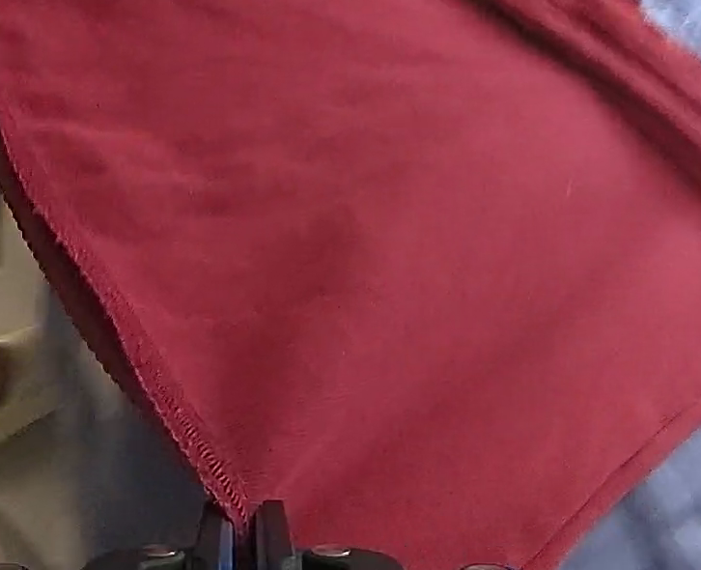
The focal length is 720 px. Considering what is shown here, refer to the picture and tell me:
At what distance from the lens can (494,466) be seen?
227mm

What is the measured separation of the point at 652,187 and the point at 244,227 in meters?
0.221

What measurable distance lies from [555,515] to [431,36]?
24.5cm

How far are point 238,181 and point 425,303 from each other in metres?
0.080

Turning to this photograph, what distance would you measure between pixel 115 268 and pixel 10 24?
0.427 feet

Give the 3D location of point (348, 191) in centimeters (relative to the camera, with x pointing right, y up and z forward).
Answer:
(-0.1, 3.5, 27.1)

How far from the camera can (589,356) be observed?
270 millimetres

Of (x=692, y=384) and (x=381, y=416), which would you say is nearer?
(x=381, y=416)

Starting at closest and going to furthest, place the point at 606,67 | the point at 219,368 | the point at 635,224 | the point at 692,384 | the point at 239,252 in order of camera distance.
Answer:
the point at 219,368 < the point at 239,252 < the point at 692,384 < the point at 635,224 < the point at 606,67

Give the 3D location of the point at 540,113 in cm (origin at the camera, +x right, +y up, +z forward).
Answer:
(9.7, 8.7, 35.0)

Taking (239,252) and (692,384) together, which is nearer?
(239,252)

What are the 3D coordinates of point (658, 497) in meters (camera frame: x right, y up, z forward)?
(0.122, -0.079, 0.254)

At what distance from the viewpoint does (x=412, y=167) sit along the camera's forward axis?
0.292m

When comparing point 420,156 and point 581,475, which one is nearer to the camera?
point 581,475

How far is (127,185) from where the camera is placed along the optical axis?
241 millimetres

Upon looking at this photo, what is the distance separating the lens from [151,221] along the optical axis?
0.237 m

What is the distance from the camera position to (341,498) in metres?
0.200

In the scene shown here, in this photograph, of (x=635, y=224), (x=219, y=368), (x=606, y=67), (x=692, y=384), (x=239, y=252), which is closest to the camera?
(x=219, y=368)

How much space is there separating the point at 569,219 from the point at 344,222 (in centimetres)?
11.2

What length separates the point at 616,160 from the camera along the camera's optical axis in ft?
1.154

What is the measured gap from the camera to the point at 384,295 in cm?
24.5

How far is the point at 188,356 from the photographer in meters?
0.212
